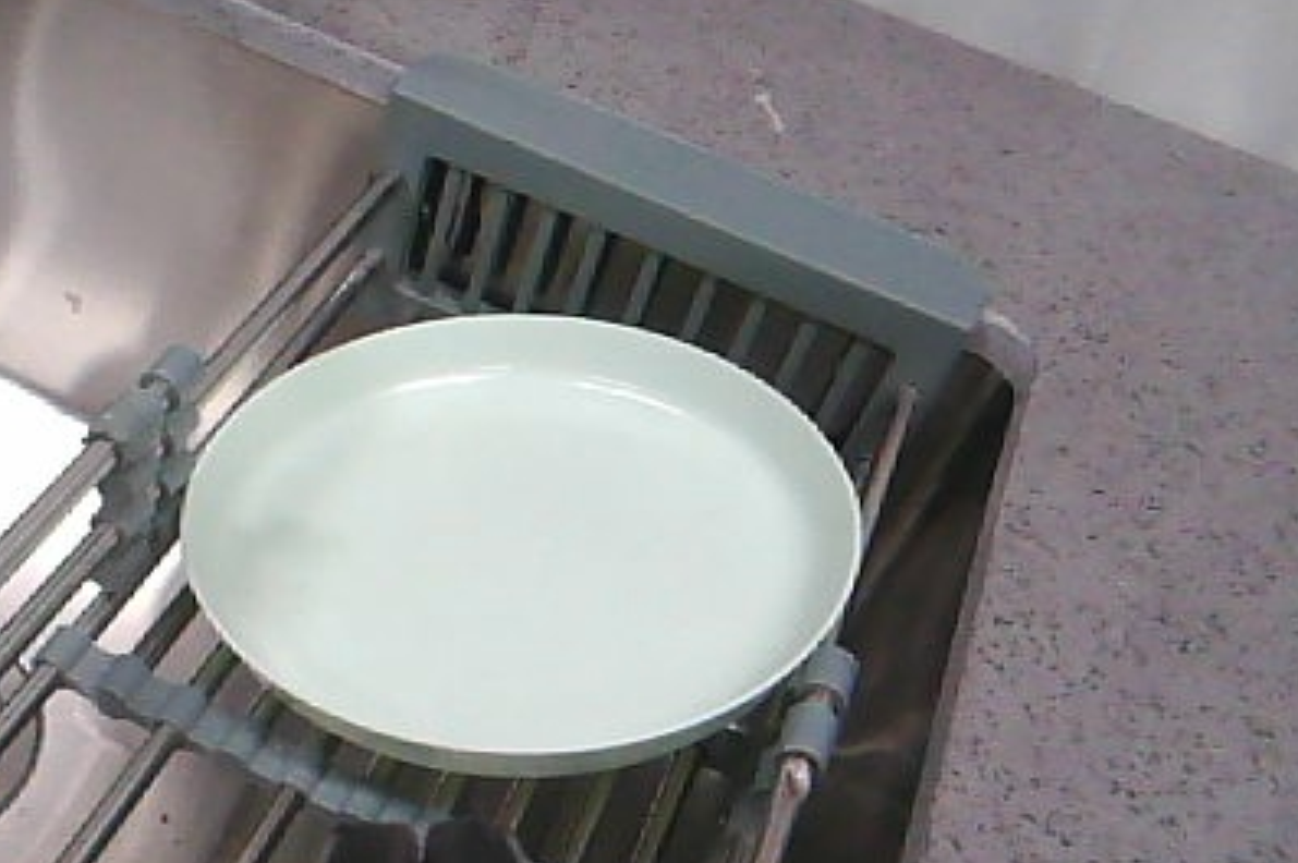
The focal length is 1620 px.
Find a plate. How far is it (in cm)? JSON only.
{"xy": [534, 547], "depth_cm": 45.4}
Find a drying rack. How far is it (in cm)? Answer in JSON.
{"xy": [518, 197], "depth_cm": 51.2}
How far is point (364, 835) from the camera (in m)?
0.113
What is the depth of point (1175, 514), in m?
0.437
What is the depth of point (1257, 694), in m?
0.393
